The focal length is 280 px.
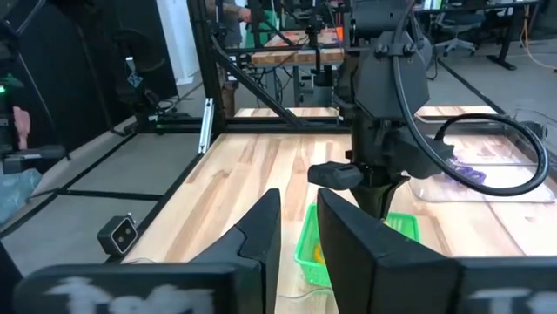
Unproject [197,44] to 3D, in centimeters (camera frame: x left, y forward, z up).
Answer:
(19.3, 68.9, 26.8)

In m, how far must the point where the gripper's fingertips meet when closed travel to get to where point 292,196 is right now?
0.440

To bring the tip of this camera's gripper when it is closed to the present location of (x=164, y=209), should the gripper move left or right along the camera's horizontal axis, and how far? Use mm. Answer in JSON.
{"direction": "left", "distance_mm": 227}

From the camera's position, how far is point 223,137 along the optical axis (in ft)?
2.615

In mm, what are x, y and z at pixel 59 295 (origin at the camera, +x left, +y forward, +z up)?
(27, 35, -17)

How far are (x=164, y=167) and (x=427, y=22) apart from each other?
4.023 m

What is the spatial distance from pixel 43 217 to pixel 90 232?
1.589ft

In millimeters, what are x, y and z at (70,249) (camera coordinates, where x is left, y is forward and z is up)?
(1187, 1611, -546)

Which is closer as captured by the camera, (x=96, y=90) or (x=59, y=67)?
(x=59, y=67)

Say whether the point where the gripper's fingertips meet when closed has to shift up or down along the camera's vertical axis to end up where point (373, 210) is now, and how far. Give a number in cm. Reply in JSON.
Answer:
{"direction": "down", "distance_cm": 5.1}

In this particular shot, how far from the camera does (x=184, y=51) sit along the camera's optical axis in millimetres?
3539

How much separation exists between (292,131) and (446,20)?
4632 mm

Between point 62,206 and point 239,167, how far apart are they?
6.568ft

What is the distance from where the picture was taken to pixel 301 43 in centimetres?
181.9

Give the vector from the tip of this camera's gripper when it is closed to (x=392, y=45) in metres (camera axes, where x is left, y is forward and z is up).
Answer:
(-0.092, 0.142, 0.116)

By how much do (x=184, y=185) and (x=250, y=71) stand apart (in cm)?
142.0

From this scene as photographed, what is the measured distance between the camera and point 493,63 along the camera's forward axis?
3990 mm

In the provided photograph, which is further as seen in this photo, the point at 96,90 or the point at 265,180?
the point at 96,90

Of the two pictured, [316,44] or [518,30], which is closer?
[316,44]

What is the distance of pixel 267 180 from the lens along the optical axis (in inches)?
23.65

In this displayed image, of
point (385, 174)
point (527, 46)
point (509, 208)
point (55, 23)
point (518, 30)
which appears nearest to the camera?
point (385, 174)

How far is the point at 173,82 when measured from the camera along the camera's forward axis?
3508 millimetres

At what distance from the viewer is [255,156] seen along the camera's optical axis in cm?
68.9

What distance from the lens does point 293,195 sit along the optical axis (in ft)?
1.794

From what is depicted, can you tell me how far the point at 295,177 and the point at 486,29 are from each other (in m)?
5.356

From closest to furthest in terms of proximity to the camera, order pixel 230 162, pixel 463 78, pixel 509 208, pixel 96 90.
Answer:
pixel 509 208 → pixel 230 162 → pixel 96 90 → pixel 463 78

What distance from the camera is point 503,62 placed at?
3.887m
